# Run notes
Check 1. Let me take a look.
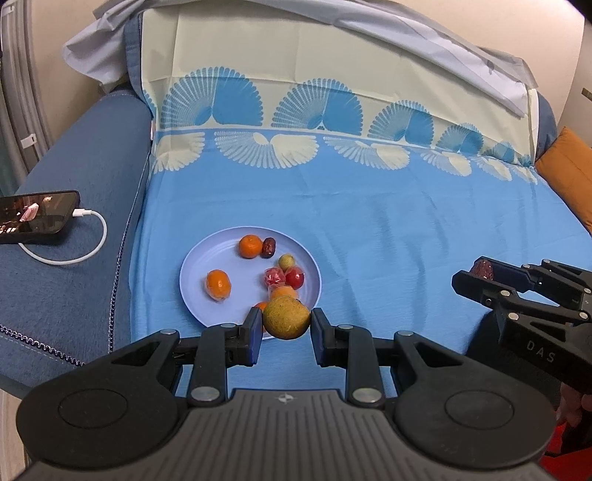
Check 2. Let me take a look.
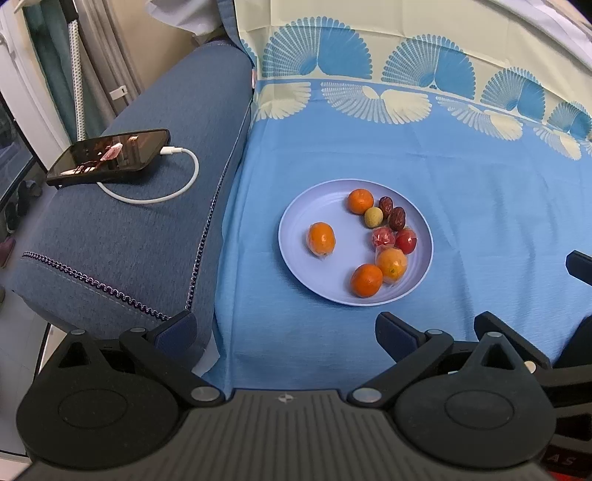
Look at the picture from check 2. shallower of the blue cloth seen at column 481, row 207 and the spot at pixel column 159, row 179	spot at pixel column 159, row 179
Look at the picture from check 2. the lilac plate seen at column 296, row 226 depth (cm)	37
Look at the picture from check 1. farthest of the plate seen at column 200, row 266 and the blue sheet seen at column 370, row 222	blue sheet
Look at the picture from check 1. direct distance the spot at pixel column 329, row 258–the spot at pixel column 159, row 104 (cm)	55
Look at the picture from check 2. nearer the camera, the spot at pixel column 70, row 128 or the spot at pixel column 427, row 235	spot at pixel column 427, row 235
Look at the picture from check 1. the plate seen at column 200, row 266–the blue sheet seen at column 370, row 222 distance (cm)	34
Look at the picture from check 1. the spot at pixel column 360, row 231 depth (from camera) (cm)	51
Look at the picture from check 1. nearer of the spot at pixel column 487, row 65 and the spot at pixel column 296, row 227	spot at pixel column 296, row 227
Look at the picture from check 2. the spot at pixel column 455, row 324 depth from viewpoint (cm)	28
